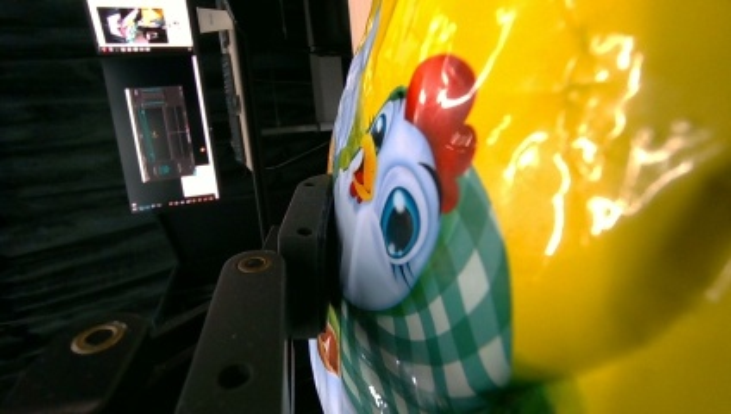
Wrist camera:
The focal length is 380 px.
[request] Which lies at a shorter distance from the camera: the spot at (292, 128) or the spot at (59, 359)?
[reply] The spot at (59, 359) sits closer.
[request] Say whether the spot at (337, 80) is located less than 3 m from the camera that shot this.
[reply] Yes.
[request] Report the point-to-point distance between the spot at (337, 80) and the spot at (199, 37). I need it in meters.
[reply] Looks like 0.60 m.
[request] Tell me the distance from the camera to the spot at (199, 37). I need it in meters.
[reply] About 1.55 m from the camera.
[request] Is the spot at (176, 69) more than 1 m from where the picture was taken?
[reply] Yes.
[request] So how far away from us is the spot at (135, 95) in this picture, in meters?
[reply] It's roughly 1.51 m from the lens.
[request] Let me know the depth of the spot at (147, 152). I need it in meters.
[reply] It's roughly 1.54 m from the lens.
